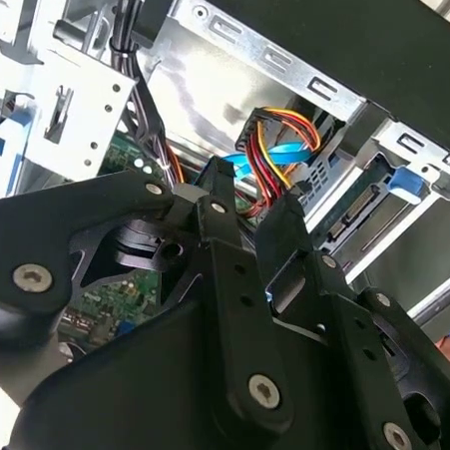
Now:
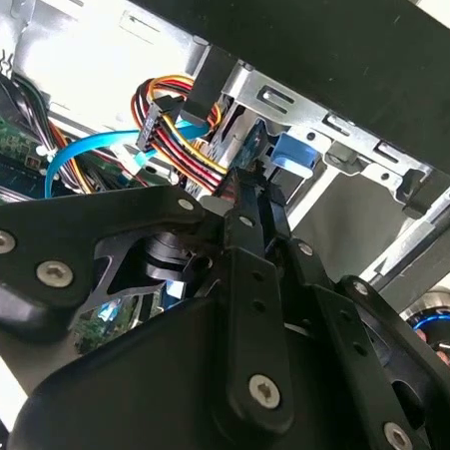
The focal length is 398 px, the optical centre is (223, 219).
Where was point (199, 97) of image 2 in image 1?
[352, 139]
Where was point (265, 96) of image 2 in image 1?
[403, 140]
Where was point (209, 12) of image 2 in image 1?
[380, 82]
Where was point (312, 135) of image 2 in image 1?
[426, 168]
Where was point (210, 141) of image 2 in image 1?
[310, 164]
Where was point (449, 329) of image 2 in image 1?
out of view
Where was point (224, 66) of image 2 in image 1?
[377, 118]
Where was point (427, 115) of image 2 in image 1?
out of view
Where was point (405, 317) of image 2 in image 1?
hidden
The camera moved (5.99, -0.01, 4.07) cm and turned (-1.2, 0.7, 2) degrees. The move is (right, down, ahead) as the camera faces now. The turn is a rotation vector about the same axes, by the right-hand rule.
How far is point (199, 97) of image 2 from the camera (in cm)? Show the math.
Match in image 1: (352, 139)
Lens distortion: small
With the camera's turn undone = (352, 139) rotated by (1.2, -0.7, -2) degrees = (344, 126)
Parallax in x = 344 − 199 = 145 px
Pixels from centre = 344 − 223 = 121 px
Depth = (focal length × move right − pixels from centre × move ahead) / parallax = (398 × 5.99 − 121 × 4.07) / 145 = (2384.02 − 492.47) / 145 = 1891.55 / 145 = 13.0 cm
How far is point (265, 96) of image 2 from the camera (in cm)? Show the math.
Match in image 1: (403, 140)
Lens distortion: small
With the camera's turn undone = (403, 140) rotated by (1.2, -0.7, -2) degrees = (395, 126)
Parallax in x = 395 − 265 = 130 px
Pixels from centre = 395 − 223 = 172 px
Depth = (focal length × move right − pixels from centre × move ahead) / parallax = (398 × 5.99 − 172 × 4.07) / 130 = (2384.02 − 700.04) / 130 = 1683.98 / 130 = 13.0 cm
